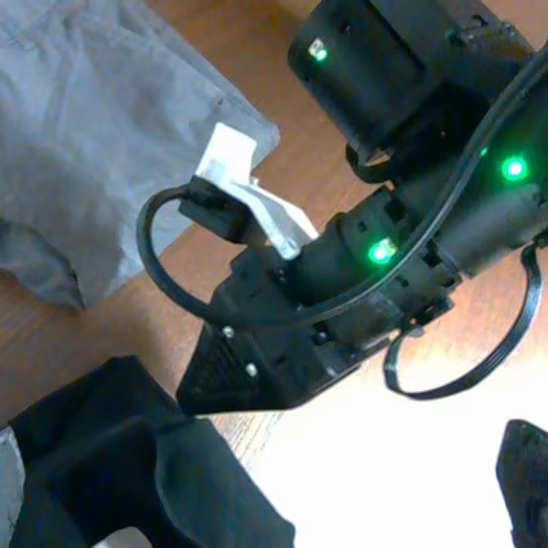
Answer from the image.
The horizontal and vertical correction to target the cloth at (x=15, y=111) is 0.16 m left and 0.03 m up.
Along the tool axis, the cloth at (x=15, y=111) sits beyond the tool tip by 0.26 m.
